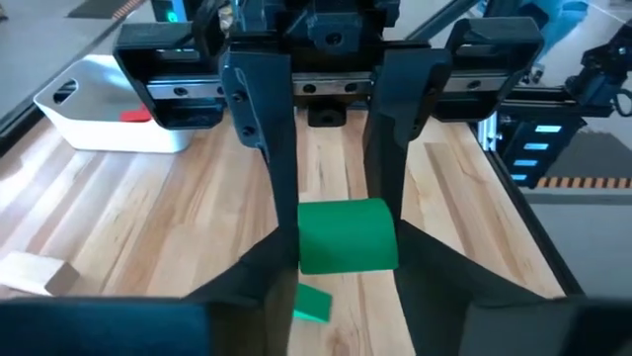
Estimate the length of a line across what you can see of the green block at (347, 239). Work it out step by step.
Actual size ≈ 2.2 cm
Endpoints: (345, 201), (349, 271)
Size in pixels = √((349 - 345)² + (271 - 201)²) = 70 px
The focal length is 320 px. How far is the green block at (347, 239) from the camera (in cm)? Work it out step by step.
Distance from the camera = focal length × actual size / size in pixels = 320 × 2.2 / 70 = 10.1 cm
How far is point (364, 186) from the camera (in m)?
0.450
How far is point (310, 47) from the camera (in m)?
0.141
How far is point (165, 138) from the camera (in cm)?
45.9
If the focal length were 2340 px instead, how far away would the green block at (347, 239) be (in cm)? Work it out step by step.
Distance from the camera = focal length × actual size / size in pixels = 2340 × 2.2 / 70 = 73.5 cm
